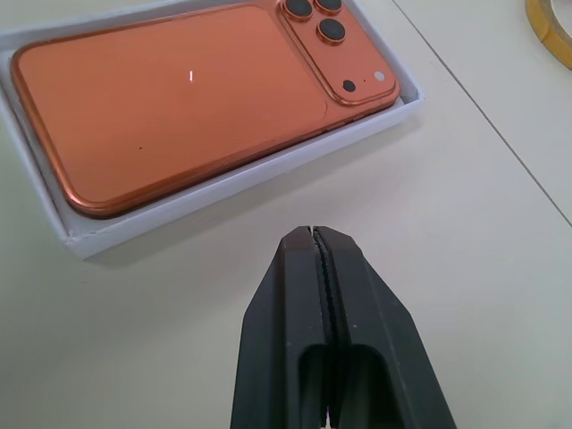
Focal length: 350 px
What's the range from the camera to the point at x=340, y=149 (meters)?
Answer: 0.190
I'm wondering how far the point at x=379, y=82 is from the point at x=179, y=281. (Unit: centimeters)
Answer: 14.4
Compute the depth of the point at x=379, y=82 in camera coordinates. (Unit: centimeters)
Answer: 18.9
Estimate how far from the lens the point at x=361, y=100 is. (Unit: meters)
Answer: 0.181
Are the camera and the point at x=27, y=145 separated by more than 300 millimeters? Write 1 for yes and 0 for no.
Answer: 0
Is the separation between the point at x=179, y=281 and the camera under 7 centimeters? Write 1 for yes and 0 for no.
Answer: 0
